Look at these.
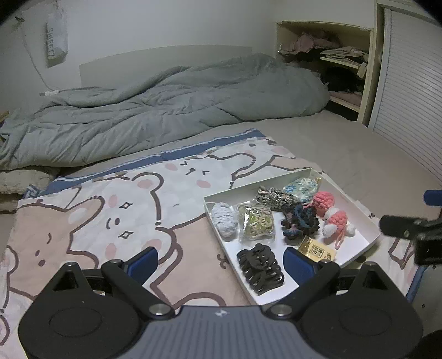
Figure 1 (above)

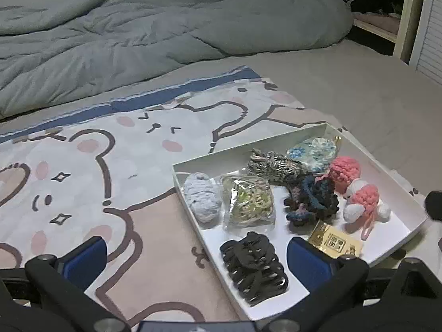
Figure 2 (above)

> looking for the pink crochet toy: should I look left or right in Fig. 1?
right
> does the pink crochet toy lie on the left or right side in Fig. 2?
right
